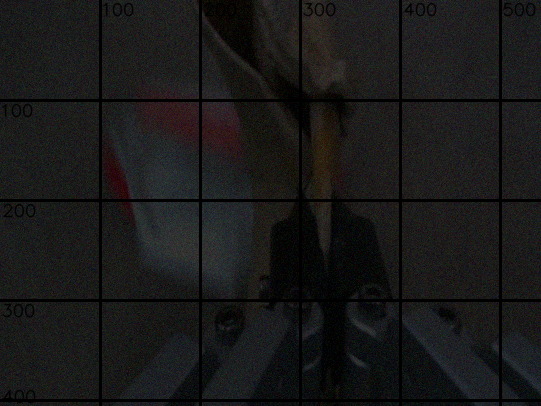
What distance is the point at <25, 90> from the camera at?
roughly 27.6 cm
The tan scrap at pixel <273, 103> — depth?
roughly 12.8 cm
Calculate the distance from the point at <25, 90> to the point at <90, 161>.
roughly 8.2 cm
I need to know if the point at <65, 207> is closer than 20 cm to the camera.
no
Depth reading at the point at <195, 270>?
roughly 21.6 cm
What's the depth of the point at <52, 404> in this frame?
roughly 18.7 cm
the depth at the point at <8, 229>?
roughly 22.8 cm
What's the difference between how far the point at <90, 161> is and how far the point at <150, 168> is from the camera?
roughly 3.7 cm
